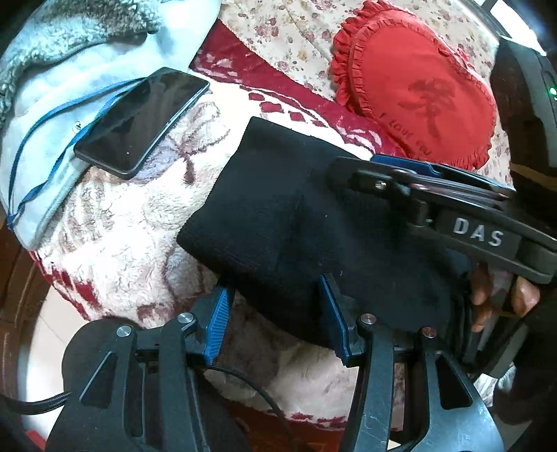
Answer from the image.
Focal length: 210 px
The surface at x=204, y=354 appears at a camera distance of 2.5 inches.
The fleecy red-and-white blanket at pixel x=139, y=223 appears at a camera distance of 5.1 inches.
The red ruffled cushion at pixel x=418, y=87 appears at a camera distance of 10.4 inches.
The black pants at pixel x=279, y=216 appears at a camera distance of 4.8 inches.
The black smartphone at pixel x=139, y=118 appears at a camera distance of 6.0 inches.
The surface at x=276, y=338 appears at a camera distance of 5.0 inches.
